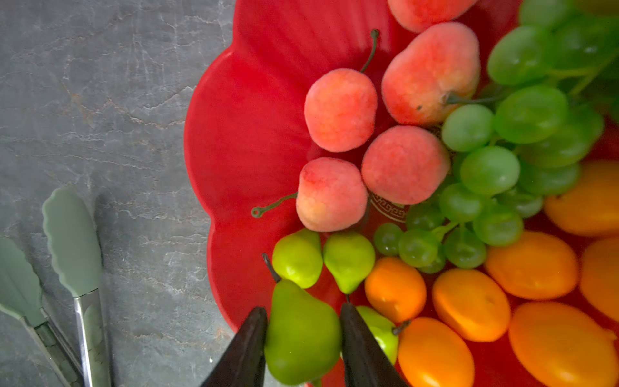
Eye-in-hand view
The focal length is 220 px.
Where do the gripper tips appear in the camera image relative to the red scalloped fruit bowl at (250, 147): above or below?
below
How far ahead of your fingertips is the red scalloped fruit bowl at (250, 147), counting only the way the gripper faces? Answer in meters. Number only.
0.069
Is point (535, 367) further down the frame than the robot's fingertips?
yes
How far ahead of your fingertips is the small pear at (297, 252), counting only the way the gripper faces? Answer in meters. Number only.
0.036
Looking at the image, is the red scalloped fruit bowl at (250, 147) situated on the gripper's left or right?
left
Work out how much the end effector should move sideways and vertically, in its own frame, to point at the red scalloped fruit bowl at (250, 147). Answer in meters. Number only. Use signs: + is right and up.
[-0.034, 0.051]
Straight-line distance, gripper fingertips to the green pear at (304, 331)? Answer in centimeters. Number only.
1.9
